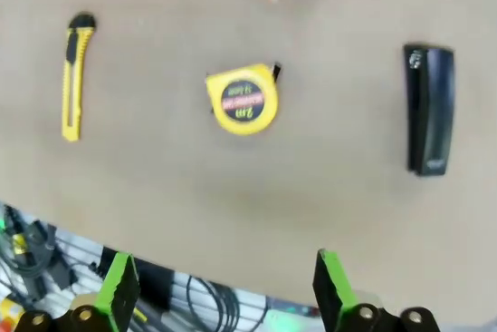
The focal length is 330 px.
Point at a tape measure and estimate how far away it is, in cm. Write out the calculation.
Position in the image: (242, 93)
Edge pixels: (241, 68), (256, 131)
Apparent span = sqrt((256 - 241)^2 + (131 - 68)^2) = 65 px
Actual span ≈ 5.1 cm
Depth = focal length * actual span / apparent span = 330 * 5.1 / 65 = 25.9 cm
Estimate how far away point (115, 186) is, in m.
0.33
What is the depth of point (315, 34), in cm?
23.7
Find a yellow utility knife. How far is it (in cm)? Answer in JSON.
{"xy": [82, 25], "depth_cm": 29.3}
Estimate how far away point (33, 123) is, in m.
0.35
